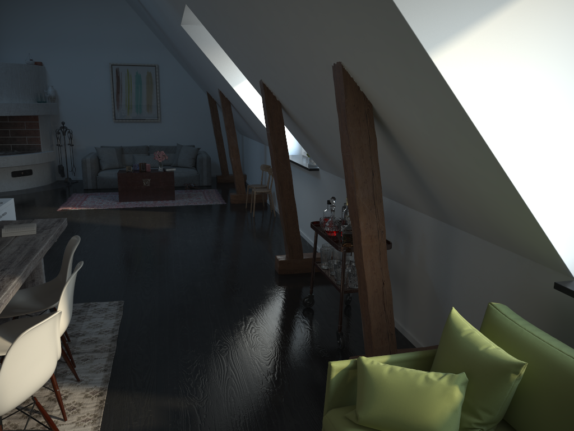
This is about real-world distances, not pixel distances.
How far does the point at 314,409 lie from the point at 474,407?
114 centimetres

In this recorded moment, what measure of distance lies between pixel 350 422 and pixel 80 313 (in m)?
2.74

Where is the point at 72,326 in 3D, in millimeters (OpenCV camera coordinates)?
(-1614, 833, 3742)

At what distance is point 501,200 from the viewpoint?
2128 millimetres

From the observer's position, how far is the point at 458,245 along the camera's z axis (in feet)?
9.66

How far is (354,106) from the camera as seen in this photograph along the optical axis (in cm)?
255

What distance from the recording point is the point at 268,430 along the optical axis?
259 cm

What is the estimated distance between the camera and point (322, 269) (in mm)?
3837

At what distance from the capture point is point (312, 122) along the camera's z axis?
4.08 meters

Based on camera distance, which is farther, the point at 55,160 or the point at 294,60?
the point at 55,160

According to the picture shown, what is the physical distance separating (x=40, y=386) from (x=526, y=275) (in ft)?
7.46

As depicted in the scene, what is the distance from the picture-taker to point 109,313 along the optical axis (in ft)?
13.0

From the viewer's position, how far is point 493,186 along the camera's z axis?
6.87ft

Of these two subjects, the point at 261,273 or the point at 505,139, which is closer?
the point at 505,139

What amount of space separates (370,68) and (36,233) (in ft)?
8.10

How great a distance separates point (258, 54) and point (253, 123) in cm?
365

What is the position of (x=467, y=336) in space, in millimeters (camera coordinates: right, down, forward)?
(722, 486, 1992)

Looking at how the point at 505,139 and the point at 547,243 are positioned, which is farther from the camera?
the point at 547,243

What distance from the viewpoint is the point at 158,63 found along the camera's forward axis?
10482 mm

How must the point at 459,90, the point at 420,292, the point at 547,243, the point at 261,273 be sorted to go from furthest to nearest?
the point at 261,273 > the point at 420,292 > the point at 547,243 > the point at 459,90

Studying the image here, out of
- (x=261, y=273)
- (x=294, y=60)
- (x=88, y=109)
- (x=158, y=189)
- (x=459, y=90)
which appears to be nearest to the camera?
(x=459, y=90)

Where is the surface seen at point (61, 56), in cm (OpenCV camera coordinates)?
(-454, -320, 1002)

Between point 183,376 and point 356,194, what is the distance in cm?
156
